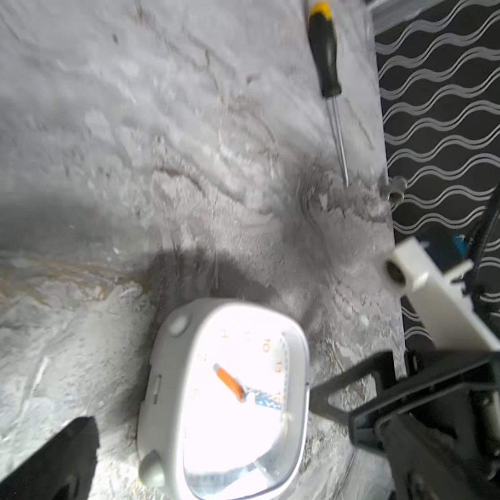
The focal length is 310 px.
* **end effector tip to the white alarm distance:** 6.3 centimeters
